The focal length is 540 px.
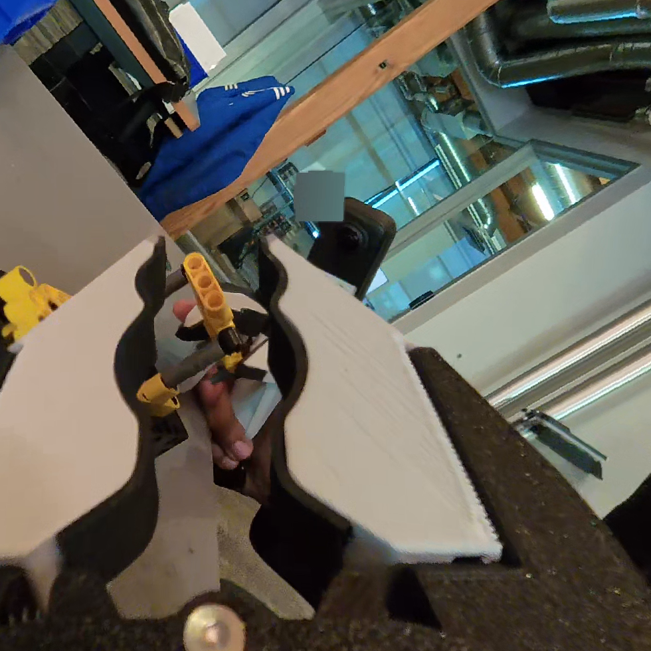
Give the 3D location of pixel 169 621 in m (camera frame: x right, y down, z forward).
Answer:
(-0.016, 0.029, 0.053)

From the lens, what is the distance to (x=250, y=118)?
5.860ft

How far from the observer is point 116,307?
0.098m

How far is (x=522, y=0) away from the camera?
3704 millimetres

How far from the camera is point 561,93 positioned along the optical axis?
4.102 m

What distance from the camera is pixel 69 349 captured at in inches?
3.42

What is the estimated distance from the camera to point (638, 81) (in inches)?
138.33

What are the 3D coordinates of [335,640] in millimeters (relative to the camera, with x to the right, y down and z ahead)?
(0, 30, 55)

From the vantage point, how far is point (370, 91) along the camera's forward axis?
2672mm

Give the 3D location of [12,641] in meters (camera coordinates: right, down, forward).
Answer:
(-0.030, 0.030, 0.048)

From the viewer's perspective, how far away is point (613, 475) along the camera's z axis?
2701 millimetres

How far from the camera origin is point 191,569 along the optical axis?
216mm
